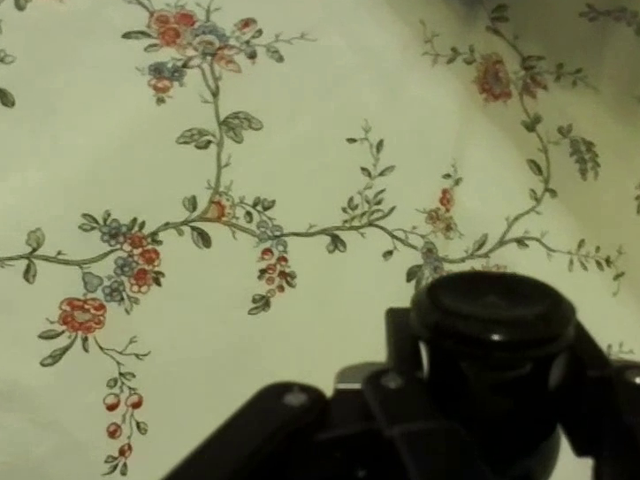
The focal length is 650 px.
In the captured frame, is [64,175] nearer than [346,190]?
Yes

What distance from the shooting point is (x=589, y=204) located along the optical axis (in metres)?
0.303

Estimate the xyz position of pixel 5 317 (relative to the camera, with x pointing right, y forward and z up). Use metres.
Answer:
(-0.103, 0.221, -0.026)

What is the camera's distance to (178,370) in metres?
0.232

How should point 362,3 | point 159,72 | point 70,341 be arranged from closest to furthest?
1. point 70,341
2. point 159,72
3. point 362,3

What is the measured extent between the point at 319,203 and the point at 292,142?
0.028 meters

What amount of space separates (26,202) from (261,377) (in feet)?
0.334

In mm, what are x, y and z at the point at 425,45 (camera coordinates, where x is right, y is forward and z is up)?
(49, 303, 90)

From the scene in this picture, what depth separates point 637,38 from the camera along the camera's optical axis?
33.9 cm

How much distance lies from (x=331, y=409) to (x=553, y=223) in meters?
0.208

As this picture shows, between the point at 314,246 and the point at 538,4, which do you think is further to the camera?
the point at 538,4

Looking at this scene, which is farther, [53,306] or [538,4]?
[538,4]

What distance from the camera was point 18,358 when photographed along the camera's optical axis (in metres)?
0.219

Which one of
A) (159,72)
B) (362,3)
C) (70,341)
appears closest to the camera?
(70,341)

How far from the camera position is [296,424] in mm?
110

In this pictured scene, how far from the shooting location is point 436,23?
30.9 centimetres

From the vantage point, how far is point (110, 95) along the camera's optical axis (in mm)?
251

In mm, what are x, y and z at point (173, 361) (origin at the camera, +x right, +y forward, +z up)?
(-52, 233, -43)

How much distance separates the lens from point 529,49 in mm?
321

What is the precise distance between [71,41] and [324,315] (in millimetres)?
140

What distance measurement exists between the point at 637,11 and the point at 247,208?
0.803ft

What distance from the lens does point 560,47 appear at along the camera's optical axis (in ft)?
1.069

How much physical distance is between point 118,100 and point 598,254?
21.9 centimetres
